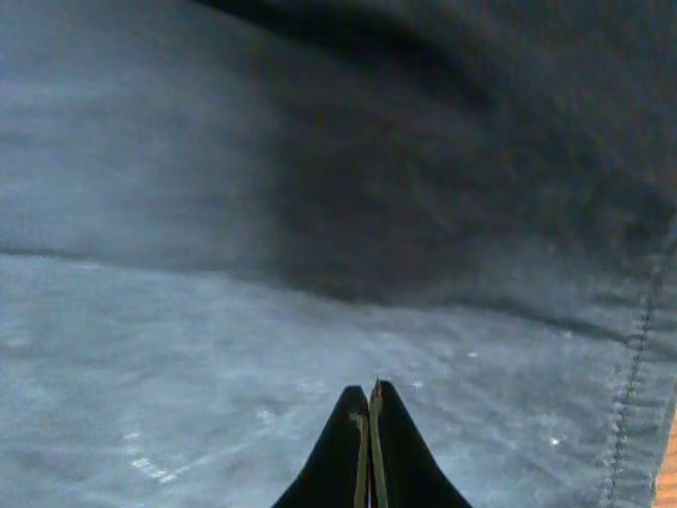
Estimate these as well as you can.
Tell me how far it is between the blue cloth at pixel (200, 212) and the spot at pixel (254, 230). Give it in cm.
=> Around 1.5 centimeters.
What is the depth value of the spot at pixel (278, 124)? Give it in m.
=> Somewhere near 0.122 meters.
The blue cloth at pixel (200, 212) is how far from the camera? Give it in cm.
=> Around 12.8 centimeters.
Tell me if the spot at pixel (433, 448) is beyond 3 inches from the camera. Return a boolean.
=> True
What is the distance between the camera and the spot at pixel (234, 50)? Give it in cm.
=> I'd estimate 11.8 centimeters.
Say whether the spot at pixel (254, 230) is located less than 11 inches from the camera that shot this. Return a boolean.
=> True
